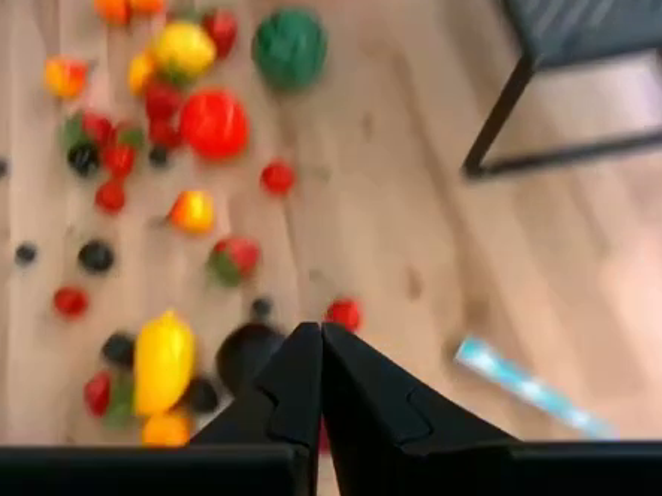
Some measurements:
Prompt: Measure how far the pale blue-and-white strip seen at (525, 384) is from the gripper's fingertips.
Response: 269 millimeters

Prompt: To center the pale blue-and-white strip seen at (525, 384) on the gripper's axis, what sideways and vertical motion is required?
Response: 152 millimeters right; 130 millimeters down

